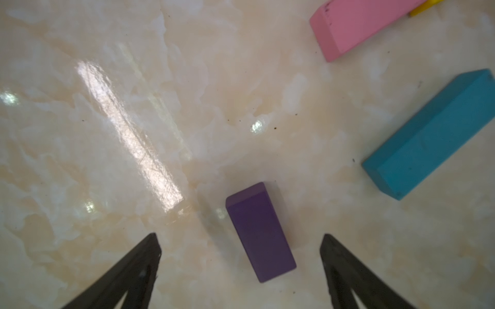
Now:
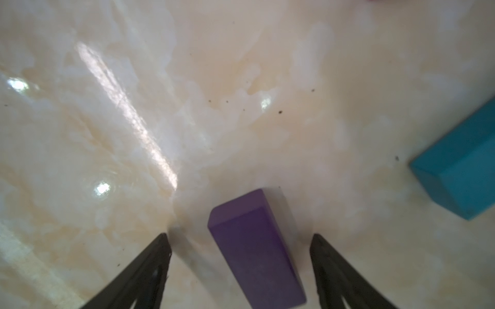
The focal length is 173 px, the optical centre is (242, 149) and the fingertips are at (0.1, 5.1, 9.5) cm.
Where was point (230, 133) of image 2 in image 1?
[241, 142]
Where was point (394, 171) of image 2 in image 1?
[352, 169]
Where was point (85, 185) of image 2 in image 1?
[132, 180]
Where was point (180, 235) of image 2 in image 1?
[201, 219]
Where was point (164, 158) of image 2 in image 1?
[194, 159]
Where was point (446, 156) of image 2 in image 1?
[380, 157]
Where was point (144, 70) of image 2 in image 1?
[185, 99]
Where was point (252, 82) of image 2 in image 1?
[256, 108]
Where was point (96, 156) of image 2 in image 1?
[144, 158]
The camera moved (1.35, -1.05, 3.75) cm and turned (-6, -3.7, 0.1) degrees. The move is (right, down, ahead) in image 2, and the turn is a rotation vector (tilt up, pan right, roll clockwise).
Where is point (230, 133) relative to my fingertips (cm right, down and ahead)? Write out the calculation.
In image 1: (241, 142)
Lens distortion: small
Corrected for the turn = (241, 142) rotated by (6, 3.7, -0.1) degrees = (252, 124)
Disparity in x = 252 - 230 = 22 px
Pixels from centre = 252 - 242 = 10 px
Depth = (focal length × move right - pixels from centre × move ahead) / disparity = (173 × 1.35 - 10 × 3.75) / 22 = (233.55 - 37.5) / 22 = 196.05 / 22 = 8.9 cm
Right of the camera = (x - centre x) × depth / focal length = (230 - 242) × 8.9 / 173 = -0.6 cm
Down from the camera = (y - centre y) × depth / focal length = (133 - 149) × 8.9 / 173 = -0.8 cm
From the fingertips = (right, down, depth) - fingertips = (-0.6, -0.8, 8.9) - (0.1, 5.1, 9.5) = (-0.7, -5.9, -0.6) cm
Between the fingers? no
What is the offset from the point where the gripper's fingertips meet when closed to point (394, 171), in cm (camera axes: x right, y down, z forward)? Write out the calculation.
In image 1: (352, 169)
Lens distortion: small
Corrected for the turn = (352, 169) rotated by (6, 3.7, -0.1) degrees = (368, 151)
Disparity in x = 368 - 394 = -26 px
Pixels from centre = 368 - 242 = 126 px
Depth = (focal length × move right - pixels from centre × move ahead) / disparity = (173 × 1.35 - 126 × 3.75) / (-26) = (233.55 - 472.5) / (-26) = -238.95 / (-26) = 9.2 cm
Right of the camera = (x - centre x) × depth / focal length = (394 - 242) × 9.2 / 173 = 8.1 cm
Down from the camera = (y - centre y) × depth / focal length = (171 - 149) × 9.2 / 173 = 1.2 cm
From the fingertips = (right, down, depth) - fingertips = (8.1, 1.2, 9.2) - (0.1, 5.1, 9.5) = (8.0, -3.9, -0.3) cm
Between the fingers? no
